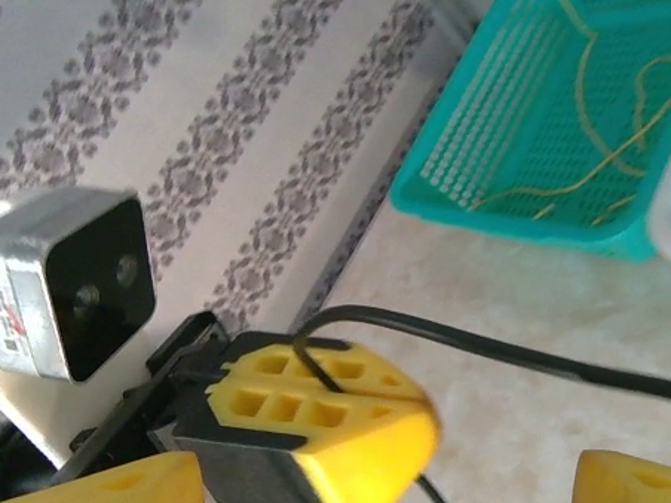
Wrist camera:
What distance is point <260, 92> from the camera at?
approx. 72.1 cm

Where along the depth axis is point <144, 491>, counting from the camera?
approx. 7.7 cm

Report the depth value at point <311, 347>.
approx. 19.0 cm

